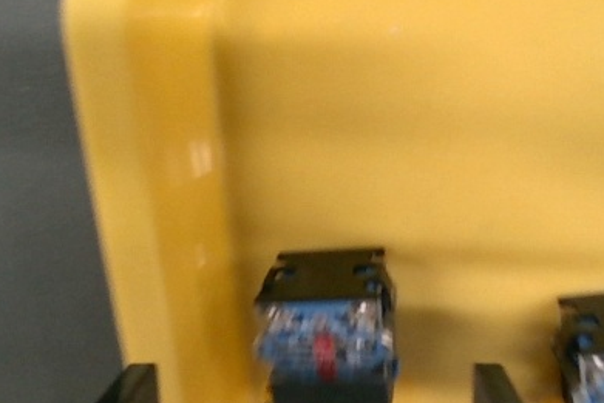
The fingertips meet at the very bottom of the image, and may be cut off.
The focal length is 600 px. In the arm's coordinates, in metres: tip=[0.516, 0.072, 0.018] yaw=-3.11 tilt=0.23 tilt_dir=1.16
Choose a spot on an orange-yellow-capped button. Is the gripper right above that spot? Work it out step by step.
Orange-yellow-capped button: pixel (328, 346)
Where the gripper would land: (303, 397)
Gap right in the picture ≈ 0.009 m
Gap up in the picture ≈ 0.020 m
Picture right, in the arm's axes = (cos(yaw), sin(yaw)) = (cos(-3.11), sin(-3.11)) = (-1.000, -0.032)
Picture up, in the arm's axes = (-sin(yaw), cos(yaw)) = (0.032, -1.000)
Move = gap right * picture right + gap up * picture up = 0.009 * (-1.000, -0.032) + 0.020 * (0.032, -1.000) = (-0.008, -0.020) m
New position = tip + move = (0.516, 0.072) + (-0.008, -0.020) = (0.508, 0.052) m
Length of the move = sqrt((-0.008)^2 + (-0.020)^2) = 0.022 m
Lined up (within 0.02 m)? 0.022 >= 0.02, so no
